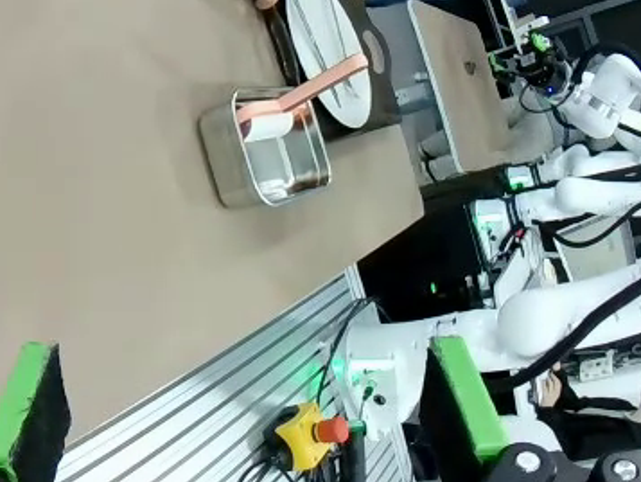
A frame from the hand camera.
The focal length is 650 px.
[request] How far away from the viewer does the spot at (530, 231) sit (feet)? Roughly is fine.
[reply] 8 ft.
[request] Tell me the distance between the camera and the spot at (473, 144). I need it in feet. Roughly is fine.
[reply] 7 ft.
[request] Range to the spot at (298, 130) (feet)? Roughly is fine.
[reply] 3 ft.
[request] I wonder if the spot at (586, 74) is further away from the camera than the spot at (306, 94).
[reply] Yes.
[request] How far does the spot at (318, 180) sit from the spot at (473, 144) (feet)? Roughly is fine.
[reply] 5 ft.
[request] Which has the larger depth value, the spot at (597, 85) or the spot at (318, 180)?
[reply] The spot at (597, 85).
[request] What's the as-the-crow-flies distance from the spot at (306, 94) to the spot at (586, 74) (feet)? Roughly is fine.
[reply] 3 ft.
